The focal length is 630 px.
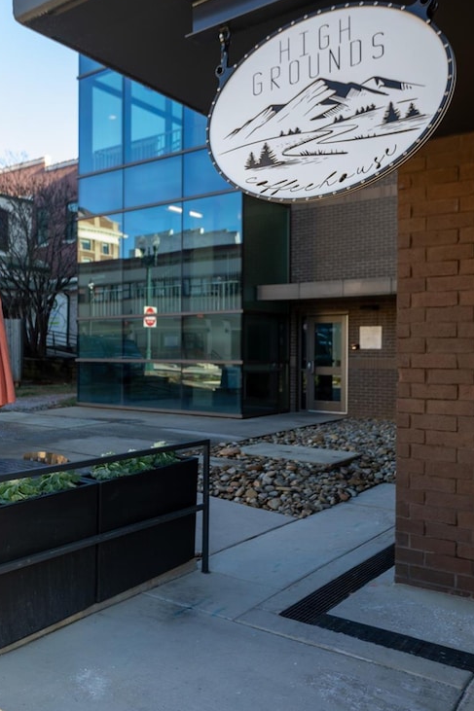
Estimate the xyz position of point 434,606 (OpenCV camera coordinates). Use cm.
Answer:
(123, 157, 401)

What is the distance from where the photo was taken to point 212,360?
14.0 meters

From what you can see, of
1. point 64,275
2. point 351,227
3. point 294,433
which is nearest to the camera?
point 294,433

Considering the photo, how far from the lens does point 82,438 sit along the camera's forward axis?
421 inches

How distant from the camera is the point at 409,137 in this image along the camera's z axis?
7.57 feet

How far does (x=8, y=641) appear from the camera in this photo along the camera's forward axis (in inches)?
129

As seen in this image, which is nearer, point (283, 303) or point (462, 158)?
point (462, 158)

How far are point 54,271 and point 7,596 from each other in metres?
23.0

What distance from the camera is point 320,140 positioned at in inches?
102

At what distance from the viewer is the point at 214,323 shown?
1401cm

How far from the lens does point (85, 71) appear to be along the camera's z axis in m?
15.8

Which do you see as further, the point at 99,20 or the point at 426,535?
the point at 426,535

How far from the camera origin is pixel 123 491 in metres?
3.87

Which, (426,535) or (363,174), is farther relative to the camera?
(426,535)

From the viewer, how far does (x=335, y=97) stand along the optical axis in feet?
8.38

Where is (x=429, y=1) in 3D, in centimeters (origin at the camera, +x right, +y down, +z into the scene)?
(73, -134, 239)

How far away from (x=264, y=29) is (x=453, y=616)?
3492mm

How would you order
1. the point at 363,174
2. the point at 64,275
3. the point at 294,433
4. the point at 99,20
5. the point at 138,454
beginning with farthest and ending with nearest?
the point at 64,275 → the point at 294,433 → the point at 138,454 → the point at 99,20 → the point at 363,174

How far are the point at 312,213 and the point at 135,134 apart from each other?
4731mm

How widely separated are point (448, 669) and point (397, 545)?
1.18 meters

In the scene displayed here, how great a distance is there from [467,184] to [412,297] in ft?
2.64

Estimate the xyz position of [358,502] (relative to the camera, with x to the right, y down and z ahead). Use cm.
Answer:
(130, 157, 684)

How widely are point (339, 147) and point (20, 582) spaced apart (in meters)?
2.65
